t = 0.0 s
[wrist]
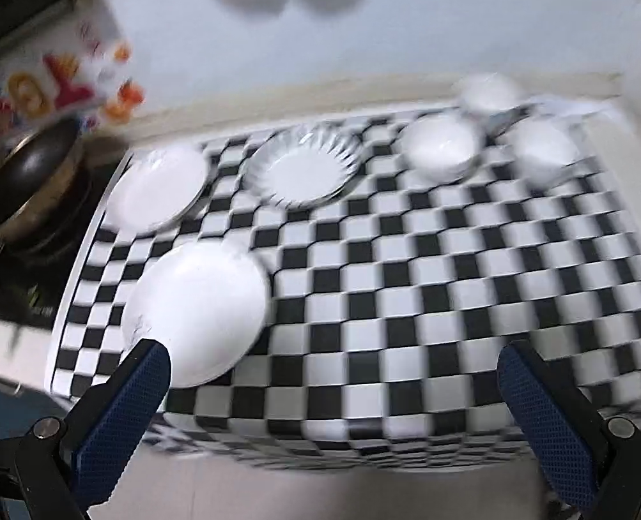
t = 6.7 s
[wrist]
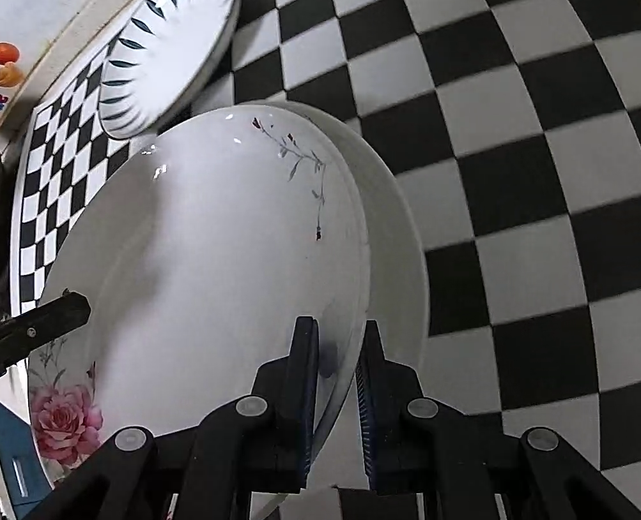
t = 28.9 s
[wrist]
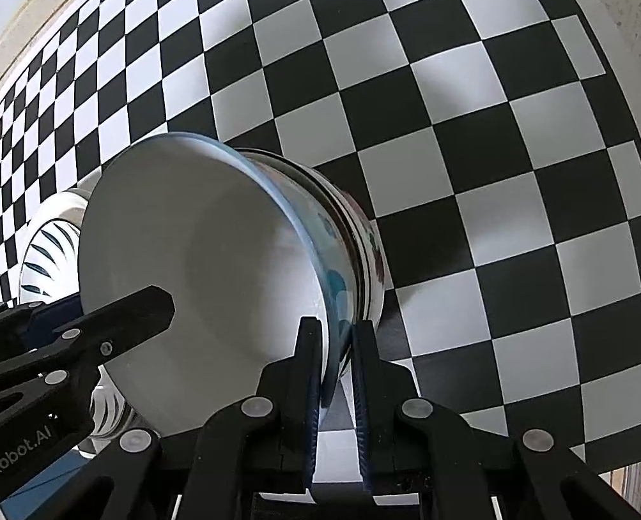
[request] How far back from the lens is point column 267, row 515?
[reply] 24.3 centimeters
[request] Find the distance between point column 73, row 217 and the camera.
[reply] 24.7 centimeters
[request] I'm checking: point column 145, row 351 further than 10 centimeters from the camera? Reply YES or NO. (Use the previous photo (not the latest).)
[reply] YES
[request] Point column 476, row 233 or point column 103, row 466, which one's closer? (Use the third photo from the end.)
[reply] point column 103, row 466
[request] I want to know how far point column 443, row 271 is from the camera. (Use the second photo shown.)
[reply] 17.0 centimeters
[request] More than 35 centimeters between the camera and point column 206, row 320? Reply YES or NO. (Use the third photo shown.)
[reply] NO
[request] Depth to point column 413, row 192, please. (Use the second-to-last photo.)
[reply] 18.1 centimeters
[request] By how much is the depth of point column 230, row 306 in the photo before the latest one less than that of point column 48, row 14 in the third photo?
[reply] 16.7 centimeters
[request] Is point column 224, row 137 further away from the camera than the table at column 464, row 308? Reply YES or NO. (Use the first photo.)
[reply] YES
